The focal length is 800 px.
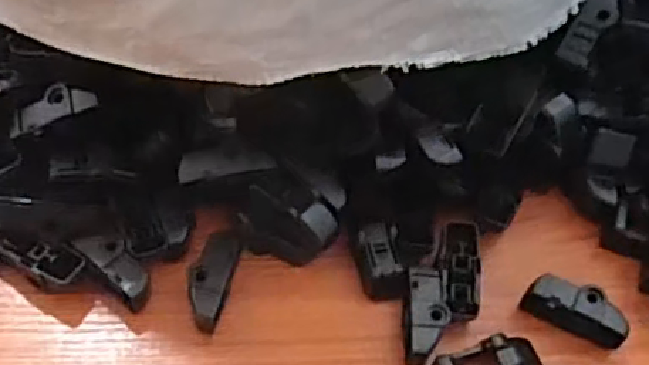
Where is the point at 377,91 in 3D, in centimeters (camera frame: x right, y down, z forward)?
(2.1, -3.7, 33.5)

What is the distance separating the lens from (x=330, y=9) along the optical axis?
30.8 centimetres

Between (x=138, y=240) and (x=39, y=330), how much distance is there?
0.058 metres

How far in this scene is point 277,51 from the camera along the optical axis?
0.316 metres

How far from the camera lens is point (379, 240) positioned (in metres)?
0.364

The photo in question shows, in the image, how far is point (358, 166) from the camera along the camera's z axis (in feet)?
1.184

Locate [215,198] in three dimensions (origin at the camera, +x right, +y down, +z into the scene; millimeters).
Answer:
(-51, 7, 366)

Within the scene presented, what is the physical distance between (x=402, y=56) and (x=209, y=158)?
3.82 inches

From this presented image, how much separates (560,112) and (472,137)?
0.041 meters

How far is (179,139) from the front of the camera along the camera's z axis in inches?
14.06

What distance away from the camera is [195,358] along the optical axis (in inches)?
13.41

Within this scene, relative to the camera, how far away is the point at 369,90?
334 millimetres

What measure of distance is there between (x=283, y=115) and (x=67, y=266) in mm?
115

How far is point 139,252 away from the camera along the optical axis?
0.350m

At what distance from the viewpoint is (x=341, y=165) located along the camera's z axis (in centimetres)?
35.8

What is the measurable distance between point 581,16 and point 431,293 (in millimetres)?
158

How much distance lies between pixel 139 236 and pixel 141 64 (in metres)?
0.078

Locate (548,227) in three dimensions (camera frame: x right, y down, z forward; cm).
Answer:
(11.3, 2.3, 40.8)
